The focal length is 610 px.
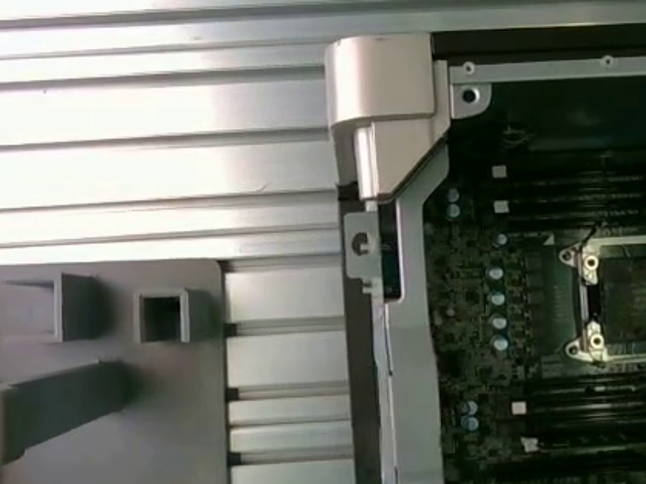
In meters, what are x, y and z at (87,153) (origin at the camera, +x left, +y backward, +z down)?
(0.147, -0.397, -0.055)

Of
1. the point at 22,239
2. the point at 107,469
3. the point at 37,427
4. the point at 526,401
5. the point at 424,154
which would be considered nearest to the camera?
the point at 424,154

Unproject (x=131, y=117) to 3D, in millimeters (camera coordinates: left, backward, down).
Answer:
(119, -397, -77)

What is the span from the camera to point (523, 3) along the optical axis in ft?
1.291

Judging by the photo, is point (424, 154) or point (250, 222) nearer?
point (424, 154)

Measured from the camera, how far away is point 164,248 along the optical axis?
1.273ft

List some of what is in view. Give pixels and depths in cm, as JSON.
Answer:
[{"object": "open motherboard socket", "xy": [640, 304], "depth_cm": 34.9}]

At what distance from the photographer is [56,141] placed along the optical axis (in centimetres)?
39.8

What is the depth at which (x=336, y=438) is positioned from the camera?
0.371 meters

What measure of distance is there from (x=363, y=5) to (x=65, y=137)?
205 mm

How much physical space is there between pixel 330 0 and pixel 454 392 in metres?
0.256

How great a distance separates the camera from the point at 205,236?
0.388 metres

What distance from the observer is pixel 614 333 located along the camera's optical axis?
34.8 cm

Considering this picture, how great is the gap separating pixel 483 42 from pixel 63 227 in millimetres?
287

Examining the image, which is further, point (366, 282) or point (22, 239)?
point (22, 239)

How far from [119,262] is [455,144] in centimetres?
21.4

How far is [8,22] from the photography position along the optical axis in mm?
409

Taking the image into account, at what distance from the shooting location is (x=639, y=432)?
34.1cm
